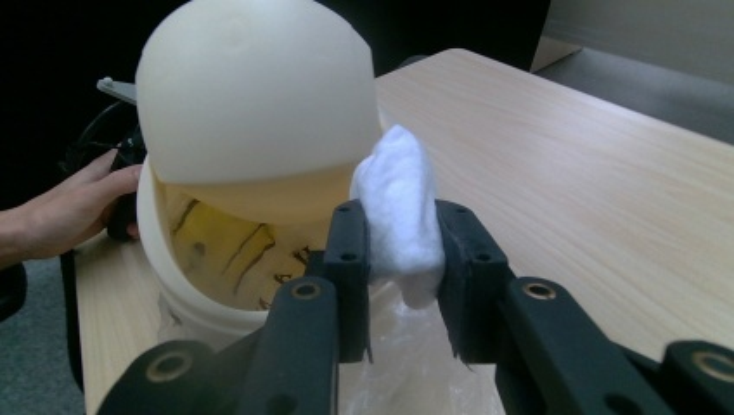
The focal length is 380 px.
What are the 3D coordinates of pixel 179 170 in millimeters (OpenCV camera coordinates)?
(-78, -15, 157)

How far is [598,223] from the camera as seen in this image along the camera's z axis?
33.0 cm

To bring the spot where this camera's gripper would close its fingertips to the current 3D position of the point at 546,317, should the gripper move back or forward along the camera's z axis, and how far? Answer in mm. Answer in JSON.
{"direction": "back", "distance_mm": 48}

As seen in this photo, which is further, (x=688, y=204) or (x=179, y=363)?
(x=688, y=204)

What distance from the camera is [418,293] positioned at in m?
0.099

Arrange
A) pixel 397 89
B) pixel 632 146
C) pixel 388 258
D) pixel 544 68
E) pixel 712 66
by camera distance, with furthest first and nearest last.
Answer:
pixel 544 68 → pixel 712 66 → pixel 397 89 → pixel 632 146 → pixel 388 258

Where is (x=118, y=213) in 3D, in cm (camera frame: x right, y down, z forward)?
(-22.6, 0.6, 34.1)

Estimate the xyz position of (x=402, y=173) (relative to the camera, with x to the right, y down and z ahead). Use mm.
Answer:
(11, -10, 117)

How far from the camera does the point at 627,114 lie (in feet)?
1.451

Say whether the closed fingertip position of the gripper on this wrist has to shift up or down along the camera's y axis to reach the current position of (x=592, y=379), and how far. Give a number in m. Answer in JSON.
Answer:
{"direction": "down", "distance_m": 0.017}

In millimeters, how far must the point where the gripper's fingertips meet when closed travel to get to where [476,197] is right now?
275

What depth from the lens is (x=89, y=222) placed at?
0.300 m

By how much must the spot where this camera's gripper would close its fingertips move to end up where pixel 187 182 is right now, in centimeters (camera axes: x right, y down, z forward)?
(-8.5, -1.7, 4.8)

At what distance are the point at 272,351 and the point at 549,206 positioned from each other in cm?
34.8

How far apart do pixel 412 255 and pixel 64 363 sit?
128.8cm

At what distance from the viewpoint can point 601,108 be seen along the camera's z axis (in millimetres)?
458

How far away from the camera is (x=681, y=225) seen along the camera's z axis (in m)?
0.318

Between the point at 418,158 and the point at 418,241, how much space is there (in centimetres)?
3.9

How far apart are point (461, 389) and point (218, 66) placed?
229 mm

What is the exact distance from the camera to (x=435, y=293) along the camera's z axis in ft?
0.327

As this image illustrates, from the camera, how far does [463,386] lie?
24.1cm

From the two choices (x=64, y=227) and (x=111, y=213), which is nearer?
(x=64, y=227)

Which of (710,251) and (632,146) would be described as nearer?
(710,251)

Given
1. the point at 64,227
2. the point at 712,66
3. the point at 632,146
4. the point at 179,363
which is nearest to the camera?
the point at 179,363

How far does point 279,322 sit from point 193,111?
4.47 inches

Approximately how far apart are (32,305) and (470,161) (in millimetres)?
1405

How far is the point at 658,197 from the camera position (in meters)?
0.343
